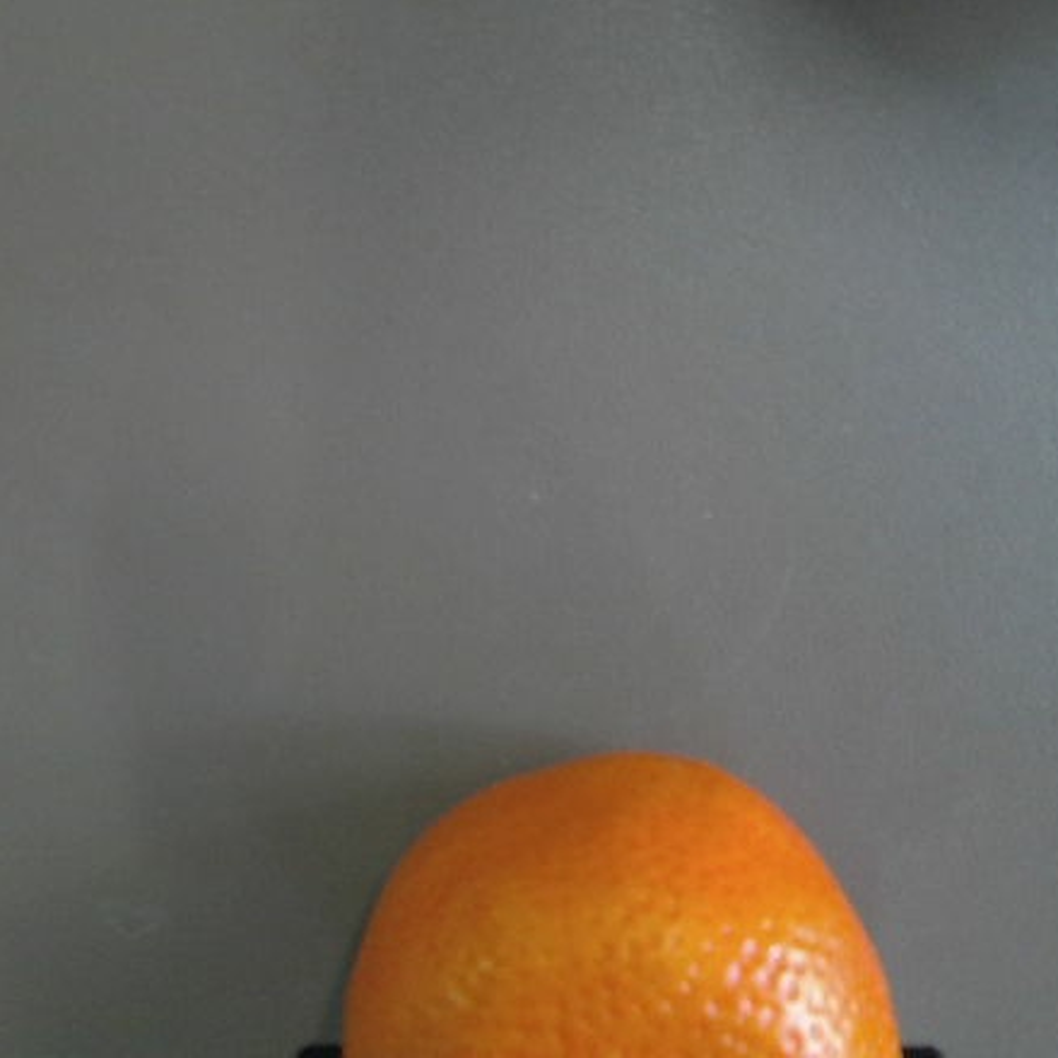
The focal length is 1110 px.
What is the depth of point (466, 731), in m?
0.17
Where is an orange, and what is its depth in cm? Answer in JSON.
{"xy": [615, 902], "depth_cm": 12.5}
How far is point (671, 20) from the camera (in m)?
0.17
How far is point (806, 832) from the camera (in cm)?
17.4
